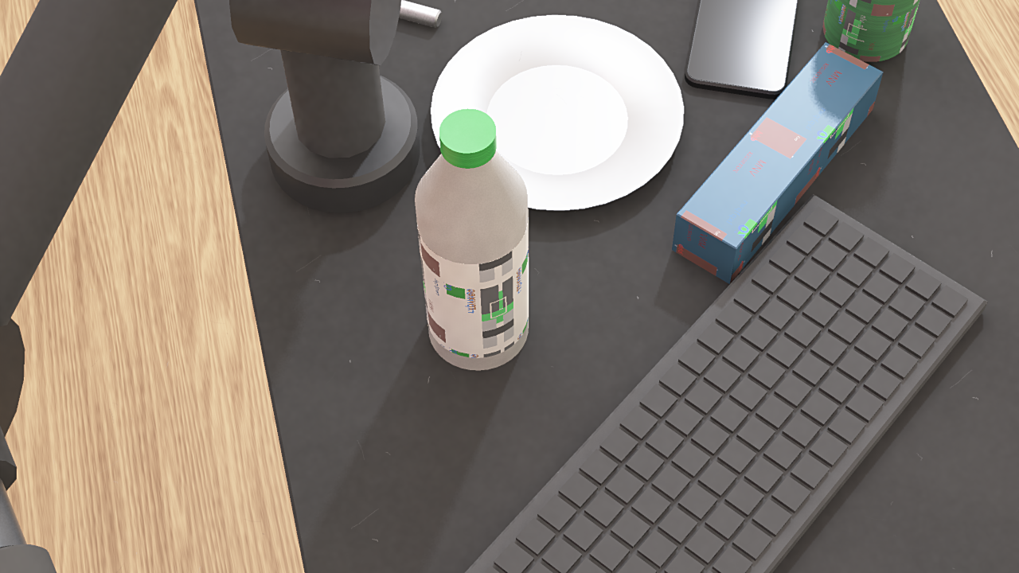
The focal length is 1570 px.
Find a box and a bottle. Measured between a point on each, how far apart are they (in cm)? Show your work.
Box: pixel (775, 162), depth ≈ 99.6 cm
Bottle: pixel (474, 246), depth ≈ 85.0 cm
Gap in the image plane ≈ 19.7 cm
Depth gap = 99.6 - 85.0 = 14.6 cm
Straight-line distance = √(gap in the image plane² + depth gap²) = √(19.7² + 14.6²) = 24.5 cm
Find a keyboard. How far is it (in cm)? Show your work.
Position in the image: (749, 412)
Edges: (652, 368), (815, 519)
Size in pixels = √((815 - 652)² + (519 - 368)²) = 222 px
Actual size ≈ 13.2 cm
Depth = focal length · actual size / size in pixels = 1570 · 13.2 / 222 = 93.4 cm
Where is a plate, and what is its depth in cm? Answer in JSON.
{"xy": [568, 106], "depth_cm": 107.1}
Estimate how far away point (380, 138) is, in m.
1.018
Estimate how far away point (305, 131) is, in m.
0.998
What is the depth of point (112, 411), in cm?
177.5
